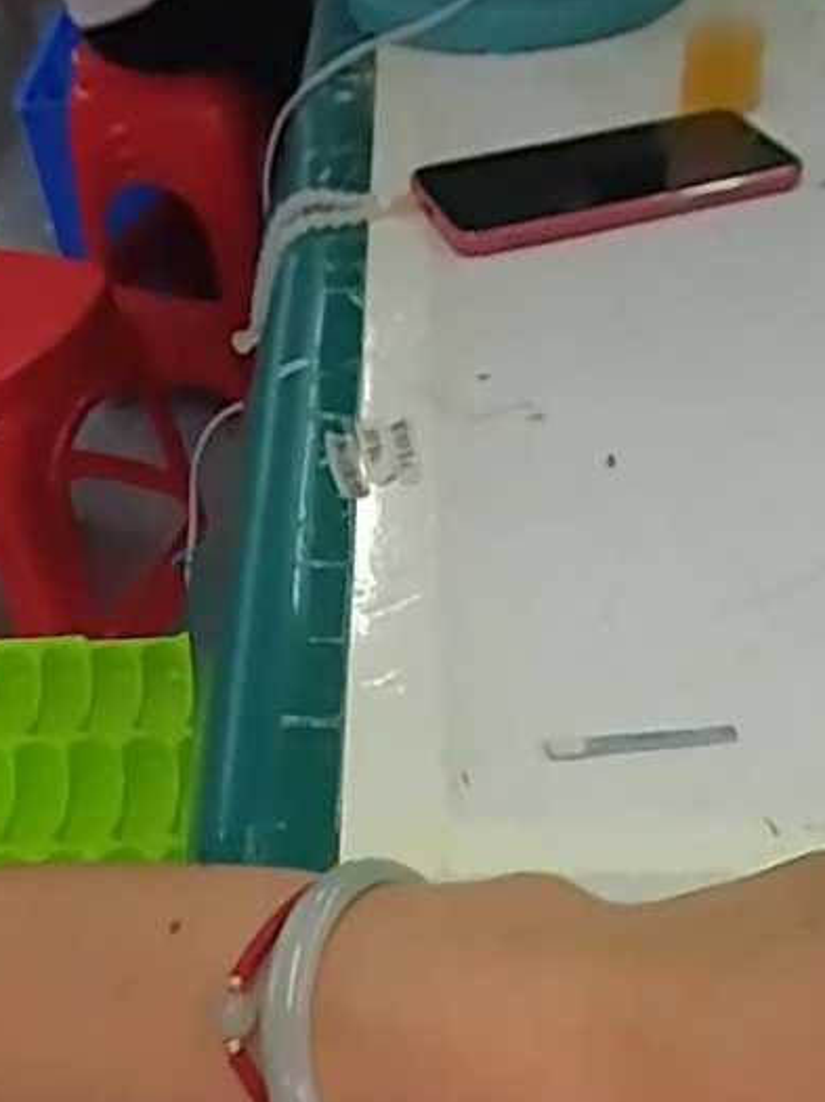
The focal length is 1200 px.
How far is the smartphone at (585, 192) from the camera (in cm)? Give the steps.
Edges: (427, 217), (782, 146)
Real span parallel to the image plane ≈ 16.0 cm
Span in pixels = √((782 − 427)² + (217 − 146)²) = 362 px
Distance from the camera = focal length × real span / span in pixels = 1200 × 16.0 / 362 = 53.0 cm
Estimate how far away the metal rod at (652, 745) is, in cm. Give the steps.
Edges: (543, 752), (738, 732)
Real span parallel to the image plane ≈ 5.1 cm
Span in pixels = √((738 − 543)² + (752 − 732)²) = 196 px
Distance from the camera = focal length × real span / span in pixels = 1200 × 5.1 / 196 = 31.2 cm
